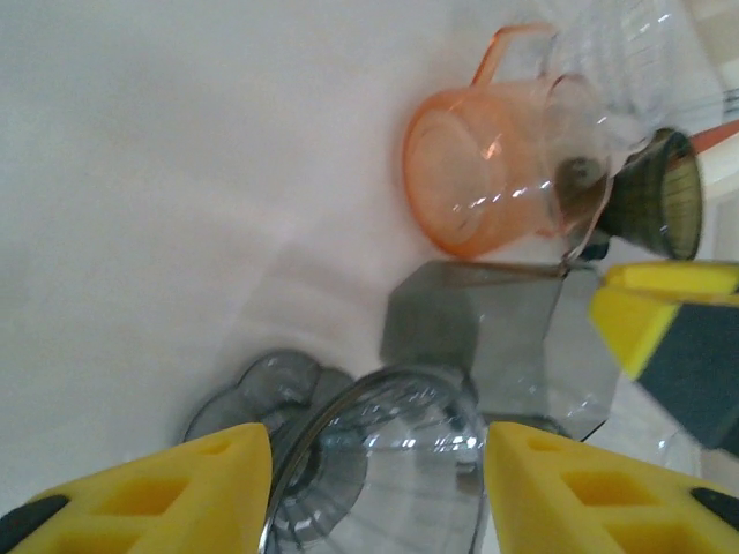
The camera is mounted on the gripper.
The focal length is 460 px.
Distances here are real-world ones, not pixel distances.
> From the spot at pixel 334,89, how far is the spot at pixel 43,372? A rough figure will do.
18cm
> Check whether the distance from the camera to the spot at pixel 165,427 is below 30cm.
Yes
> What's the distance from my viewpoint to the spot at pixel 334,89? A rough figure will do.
23cm
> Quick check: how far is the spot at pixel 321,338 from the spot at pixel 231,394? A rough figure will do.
5cm
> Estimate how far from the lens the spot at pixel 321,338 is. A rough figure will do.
23cm
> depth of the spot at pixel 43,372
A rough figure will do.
15cm
